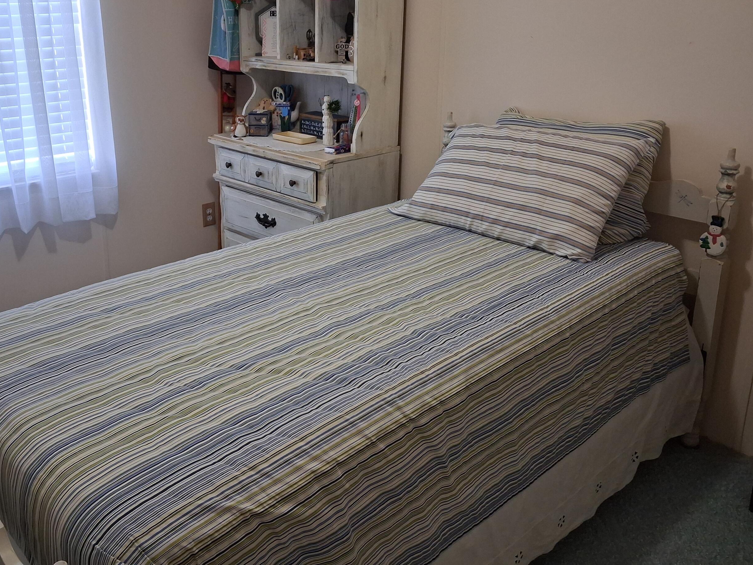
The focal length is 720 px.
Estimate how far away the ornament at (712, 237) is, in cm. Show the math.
Edge pixels: (713, 215), (713, 256)
Actual size: about 11.9 cm
Size in pixels = 256 - 215 = 41 px
Depth = focal length * actual size / size in pixels = 720 * 11.9 / 41 = 209.0 cm
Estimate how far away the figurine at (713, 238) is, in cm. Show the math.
Edge pixels: (713, 215), (713, 256)
Actual size: about 11.9 cm
Size in pixels = 256 - 215 = 41 px
Depth = focal length * actual size / size in pixels = 720 * 11.9 / 41 = 209.0 cm
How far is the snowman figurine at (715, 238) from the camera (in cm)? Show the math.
Edge pixels: (714, 215), (714, 257)
Actual size: about 12.0 cm
Size in pixels = 257 - 215 = 42 px
Depth = focal length * actual size / size in pixels = 720 * 12.0 / 42 = 205.7 cm
